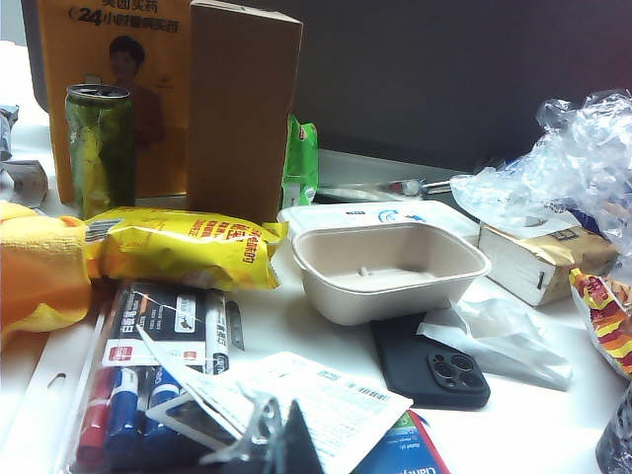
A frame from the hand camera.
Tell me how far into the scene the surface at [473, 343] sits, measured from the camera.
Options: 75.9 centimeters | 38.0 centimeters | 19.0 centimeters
38.0 centimeters

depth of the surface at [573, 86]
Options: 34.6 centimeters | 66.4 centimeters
66.4 centimeters

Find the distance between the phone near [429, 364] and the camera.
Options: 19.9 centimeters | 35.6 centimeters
35.6 centimeters

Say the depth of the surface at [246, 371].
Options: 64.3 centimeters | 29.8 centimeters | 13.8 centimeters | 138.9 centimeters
29.8 centimeters

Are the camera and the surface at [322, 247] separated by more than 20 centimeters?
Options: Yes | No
Yes

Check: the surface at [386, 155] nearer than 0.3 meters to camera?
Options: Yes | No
No

